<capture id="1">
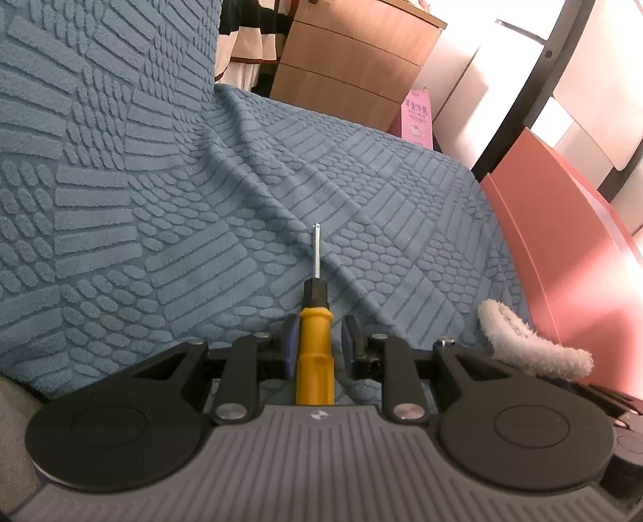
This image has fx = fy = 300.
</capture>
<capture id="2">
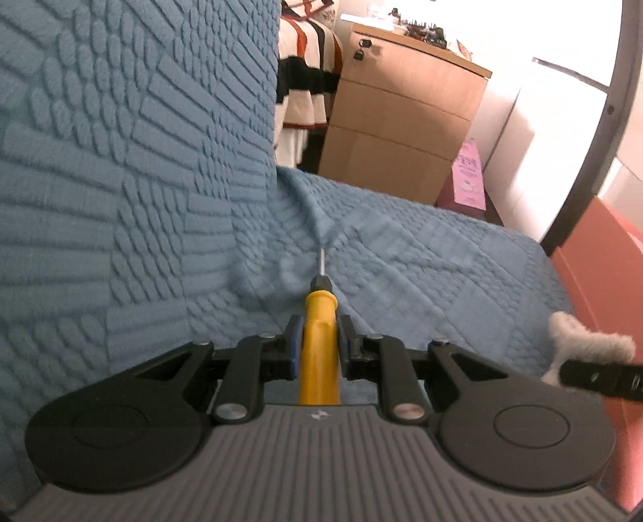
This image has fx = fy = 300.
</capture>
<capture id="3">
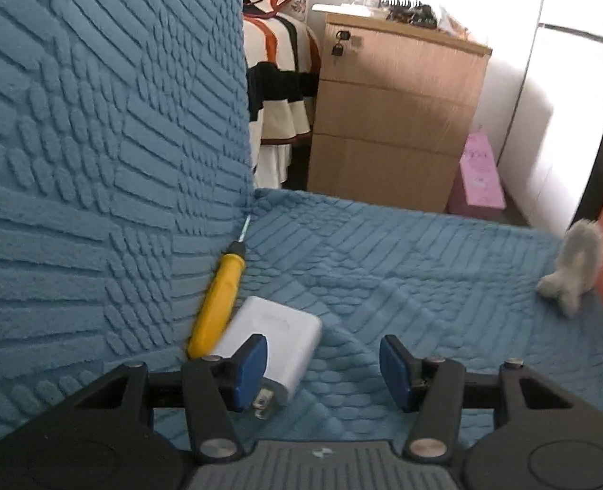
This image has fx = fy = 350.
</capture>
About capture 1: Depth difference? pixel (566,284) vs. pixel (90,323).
~88 millimetres
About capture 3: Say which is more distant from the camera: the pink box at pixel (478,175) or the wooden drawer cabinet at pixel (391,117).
the pink box
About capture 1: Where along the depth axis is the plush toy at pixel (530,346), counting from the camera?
~148 millimetres
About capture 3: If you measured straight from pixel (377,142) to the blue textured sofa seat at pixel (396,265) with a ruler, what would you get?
~664 millimetres
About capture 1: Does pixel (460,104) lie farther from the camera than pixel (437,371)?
yes
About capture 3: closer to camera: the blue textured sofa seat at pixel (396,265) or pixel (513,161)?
the blue textured sofa seat at pixel (396,265)
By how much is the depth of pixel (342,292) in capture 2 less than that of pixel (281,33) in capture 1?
498 millimetres
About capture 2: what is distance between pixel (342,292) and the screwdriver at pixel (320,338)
~87 millimetres
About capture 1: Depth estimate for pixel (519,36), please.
~716 millimetres
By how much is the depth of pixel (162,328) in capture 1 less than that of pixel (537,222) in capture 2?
678 millimetres
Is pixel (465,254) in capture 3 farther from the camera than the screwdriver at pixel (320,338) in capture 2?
yes
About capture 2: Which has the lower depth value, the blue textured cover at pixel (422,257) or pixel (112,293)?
pixel (112,293)
